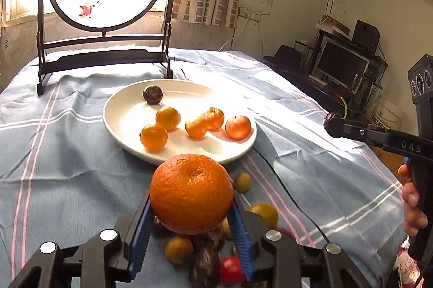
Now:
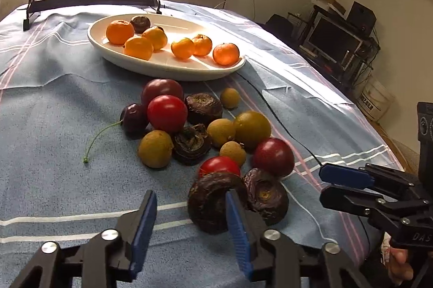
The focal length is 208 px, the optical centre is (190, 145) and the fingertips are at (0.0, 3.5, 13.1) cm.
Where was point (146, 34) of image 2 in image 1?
[160, 116]
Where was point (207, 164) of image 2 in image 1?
[222, 265]
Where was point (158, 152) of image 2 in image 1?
[182, 255]
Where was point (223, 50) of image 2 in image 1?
[235, 125]
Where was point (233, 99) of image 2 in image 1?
[245, 184]
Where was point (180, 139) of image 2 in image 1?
[199, 242]
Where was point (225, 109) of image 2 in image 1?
[238, 193]
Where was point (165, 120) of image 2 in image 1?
[186, 230]
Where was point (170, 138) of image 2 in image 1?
[191, 243]
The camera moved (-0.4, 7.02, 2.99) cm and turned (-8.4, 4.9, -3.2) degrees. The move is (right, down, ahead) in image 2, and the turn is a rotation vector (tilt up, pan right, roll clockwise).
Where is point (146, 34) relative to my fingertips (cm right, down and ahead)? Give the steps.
Same point in image 1: (160, 116)
Lens distortion: too large to triangulate
Depth by eye ≈ 27.4 cm
Right of the camera ≈ -6.5 cm
Down from the camera ≈ -16.5 cm
Offset = (right, down, depth) − fingertips = (-6.5, -16.5, 27.4) − (0.0, 3.5, 13.1) = (-6.5, -20.0, 14.3) cm
If I closed now, would that point be between the fingertips? no
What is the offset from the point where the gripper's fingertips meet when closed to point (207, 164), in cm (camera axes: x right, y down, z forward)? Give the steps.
Same point in image 1: (222, 265)
Lens distortion: too large to triangulate
Depth by eye ≈ 14.9 cm
Right of the camera = (x − centre x) × depth ÷ focal length = (207 − 190) × 14.9 ÷ 208 = 1.2 cm
Down from the camera = (y − centre y) × depth ÷ focal length = (164 − 145) × 14.9 ÷ 208 = 1.4 cm
Offset = (right, down, depth) − fingertips = (1.2, 1.4, 14.9) − (0.0, 3.5, 13.1) = (1.2, -2.1, 1.8) cm
If I closed now, would that point be between the fingertips? no
